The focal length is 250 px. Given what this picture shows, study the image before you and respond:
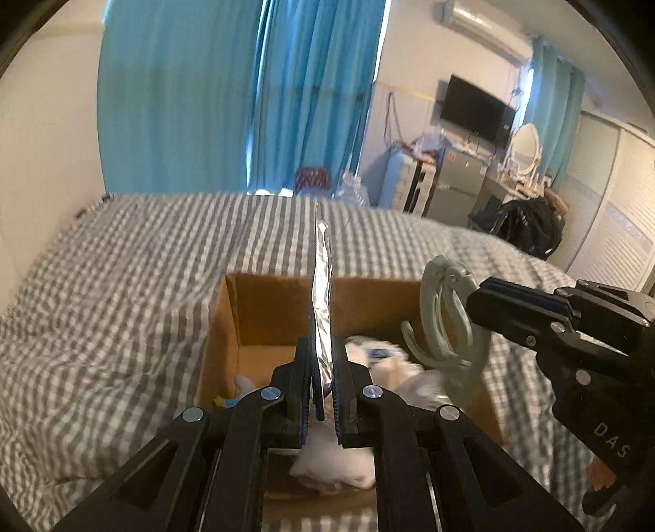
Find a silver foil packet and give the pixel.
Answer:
(322, 294)

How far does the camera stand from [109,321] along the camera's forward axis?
9.15 inches

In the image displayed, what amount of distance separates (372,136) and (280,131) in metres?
0.74

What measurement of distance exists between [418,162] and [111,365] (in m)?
1.76

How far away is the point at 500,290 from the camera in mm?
93

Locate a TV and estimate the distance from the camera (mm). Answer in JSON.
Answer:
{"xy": [477, 106], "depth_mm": 1352}

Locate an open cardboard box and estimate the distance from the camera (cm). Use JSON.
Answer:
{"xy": [262, 314], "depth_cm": 23.1}

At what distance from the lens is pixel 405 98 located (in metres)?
1.49

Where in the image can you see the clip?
(446, 323)

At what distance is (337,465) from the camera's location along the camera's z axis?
0.456ft

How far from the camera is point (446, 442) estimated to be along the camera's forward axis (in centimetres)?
5.3

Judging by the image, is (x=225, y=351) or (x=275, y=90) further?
(x=275, y=90)

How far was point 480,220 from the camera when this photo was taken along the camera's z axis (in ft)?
4.30

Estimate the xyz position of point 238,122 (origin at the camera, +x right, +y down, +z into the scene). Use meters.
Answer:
(-0.543, -1.080, 1.421)

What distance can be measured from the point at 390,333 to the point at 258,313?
0.15 m

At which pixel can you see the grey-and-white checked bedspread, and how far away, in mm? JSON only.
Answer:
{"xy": [123, 294], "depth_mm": 269}

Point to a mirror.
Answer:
(526, 149)

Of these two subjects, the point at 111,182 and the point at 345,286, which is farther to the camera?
the point at 111,182

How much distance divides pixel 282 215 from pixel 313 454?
0.38m

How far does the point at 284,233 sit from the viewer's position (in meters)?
0.40

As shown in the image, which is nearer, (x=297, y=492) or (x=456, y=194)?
(x=297, y=492)

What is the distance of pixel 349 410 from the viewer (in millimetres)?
73

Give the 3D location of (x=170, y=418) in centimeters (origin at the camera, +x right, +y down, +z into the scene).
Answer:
(-13.2, 12.5, 17.2)
